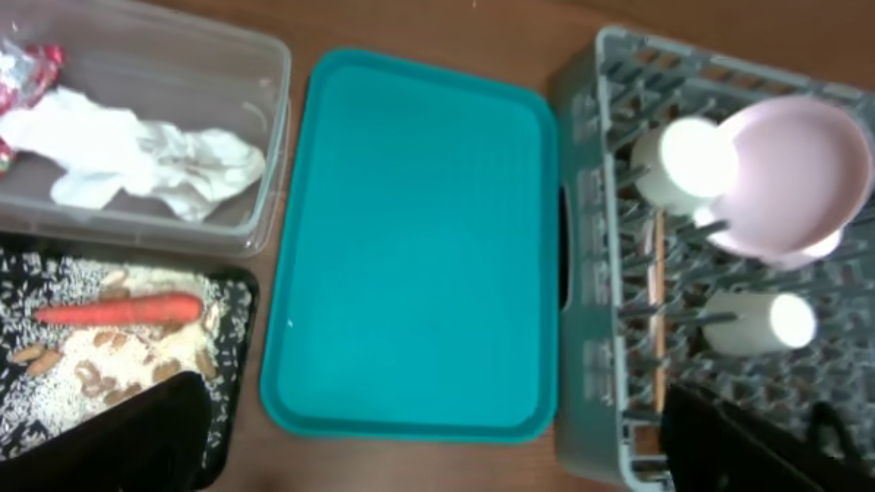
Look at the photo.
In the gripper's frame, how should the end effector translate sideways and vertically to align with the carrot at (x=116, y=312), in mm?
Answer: left: 284 / down: 176
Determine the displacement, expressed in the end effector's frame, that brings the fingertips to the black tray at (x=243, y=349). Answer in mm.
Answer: left: 183 / down: 224 / forward: 279
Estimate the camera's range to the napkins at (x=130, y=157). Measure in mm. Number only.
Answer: 431
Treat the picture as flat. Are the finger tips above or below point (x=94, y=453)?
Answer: Above.
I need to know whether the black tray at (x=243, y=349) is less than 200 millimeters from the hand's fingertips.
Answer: No.
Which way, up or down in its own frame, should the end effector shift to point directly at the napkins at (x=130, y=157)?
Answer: down
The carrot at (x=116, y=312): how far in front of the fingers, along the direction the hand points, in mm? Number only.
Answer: 270
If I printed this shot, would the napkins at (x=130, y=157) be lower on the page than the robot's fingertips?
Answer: No.
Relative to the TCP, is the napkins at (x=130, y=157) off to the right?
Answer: No.
